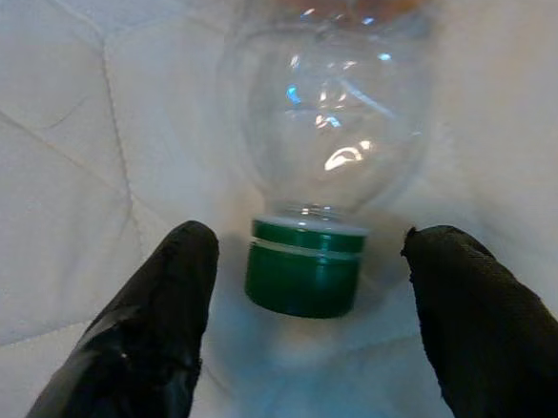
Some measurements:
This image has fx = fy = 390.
The depth of the green cap seen at 304,266 is 9.2 centimeters.
The depth of the spot at 107,317 is 6.6 centimeters.
distance from the spot at 420,105 to the green cap seen at 304,266 is roughly 5.7 centimeters
The estimated distance from the spot at 506,292 to the spot at 329,115 is 6.2 centimeters.
The range from the camera to the spot at 334,166 is 10.8 centimeters.
The depth of the spot at 506,83 is 11.2 centimeters.
Looking through the camera, the spot at 487,108 is about 11.2 centimeters away.
